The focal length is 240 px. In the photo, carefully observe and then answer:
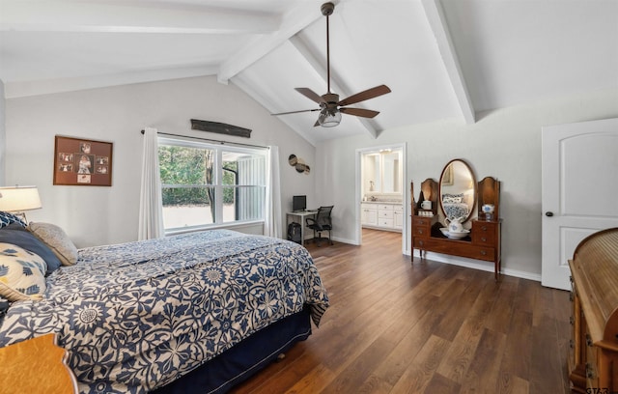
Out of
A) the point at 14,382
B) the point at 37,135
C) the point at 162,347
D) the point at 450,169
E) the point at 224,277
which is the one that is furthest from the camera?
the point at 450,169

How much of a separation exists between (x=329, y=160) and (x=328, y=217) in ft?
4.37

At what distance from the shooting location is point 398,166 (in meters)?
7.15

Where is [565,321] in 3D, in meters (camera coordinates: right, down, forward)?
(2.34, 1.13, 2.23)

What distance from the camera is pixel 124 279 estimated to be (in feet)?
4.38

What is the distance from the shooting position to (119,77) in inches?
123

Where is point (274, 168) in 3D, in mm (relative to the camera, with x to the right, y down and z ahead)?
(-684, -568, 4875)

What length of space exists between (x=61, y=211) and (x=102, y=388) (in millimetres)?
2785

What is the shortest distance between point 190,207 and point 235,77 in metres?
2.39

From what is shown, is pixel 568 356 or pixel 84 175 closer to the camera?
pixel 568 356

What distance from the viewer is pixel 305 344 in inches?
78.0

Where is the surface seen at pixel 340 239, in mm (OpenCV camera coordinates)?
(718, 983, 5594)

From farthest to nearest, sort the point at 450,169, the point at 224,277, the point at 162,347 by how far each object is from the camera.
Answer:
the point at 450,169
the point at 224,277
the point at 162,347

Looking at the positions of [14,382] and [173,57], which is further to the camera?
[173,57]

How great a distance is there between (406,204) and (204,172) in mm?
3632

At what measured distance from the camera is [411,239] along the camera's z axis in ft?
13.2

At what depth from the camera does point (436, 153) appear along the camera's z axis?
13.3 feet

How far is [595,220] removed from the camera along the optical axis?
8.80ft

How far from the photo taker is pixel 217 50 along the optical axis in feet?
11.1

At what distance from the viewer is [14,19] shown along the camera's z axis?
1729 mm

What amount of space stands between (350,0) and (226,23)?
4.30 feet

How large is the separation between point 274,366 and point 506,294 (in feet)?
9.04

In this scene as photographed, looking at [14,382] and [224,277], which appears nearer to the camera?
[14,382]
